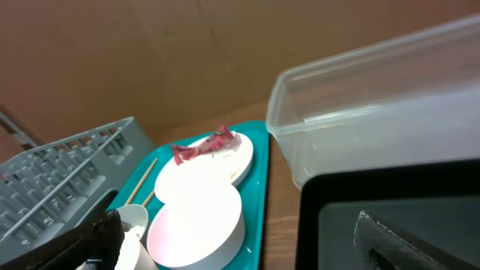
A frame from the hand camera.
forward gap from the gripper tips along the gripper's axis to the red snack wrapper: 319 millimeters.
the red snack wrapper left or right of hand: Left.
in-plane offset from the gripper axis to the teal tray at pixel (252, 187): Right: 20 millimeters, down: 151 millimeters.
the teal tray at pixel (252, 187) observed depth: 360 millimeters.
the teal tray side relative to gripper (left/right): Right.
